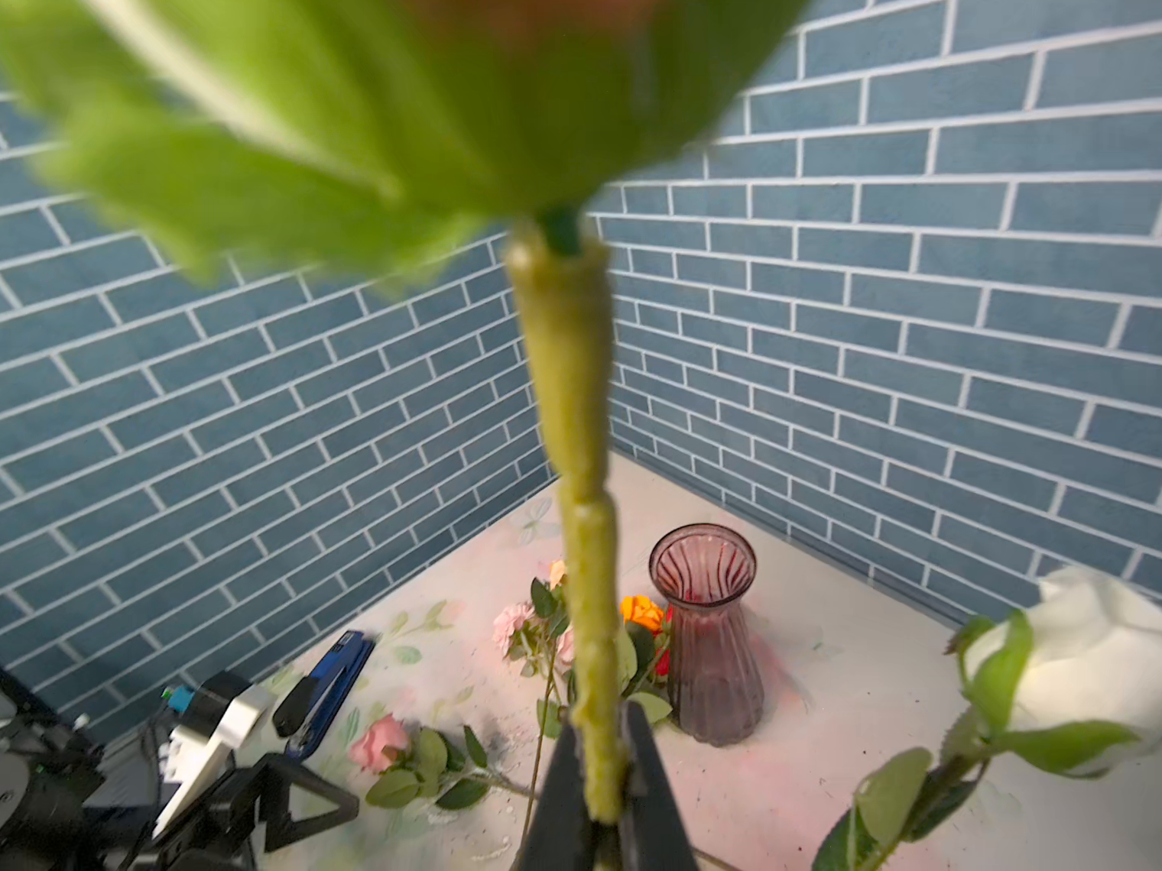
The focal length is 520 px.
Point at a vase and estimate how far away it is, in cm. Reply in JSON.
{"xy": [700, 567], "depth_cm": 51.0}
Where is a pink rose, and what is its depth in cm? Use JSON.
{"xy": [384, 735], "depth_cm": 57.7}
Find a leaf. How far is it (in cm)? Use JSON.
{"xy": [888, 789], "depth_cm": 19.0}
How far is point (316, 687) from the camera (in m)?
0.649
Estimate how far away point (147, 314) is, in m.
0.580
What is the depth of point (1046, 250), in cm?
41.8
